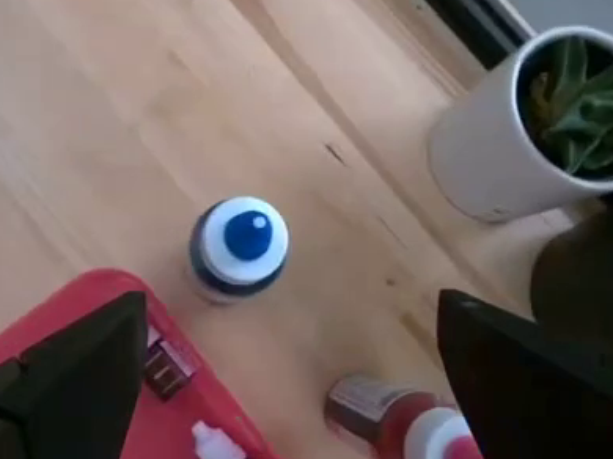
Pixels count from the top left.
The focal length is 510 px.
Question: Turn this photo upside down. Is the succulent then to the left or right of the gripper?
Answer: left

Question: If the succulent tows the white cap @ x=219, y=451 behind it, which way is the pair heading in the image, left or right?
Answer: right

Question: Which arrow key, left or right, moves a cursor on this image from the red bottle @ x=411, y=426 toward the white cap @ x=219, y=451?
Answer: left

Question: If the image is rotated 180 degrees, which side of the red bottle @ x=411, y=426 does the blue-capped bottle @ x=239, y=230 end up on: right or left?
Answer: right

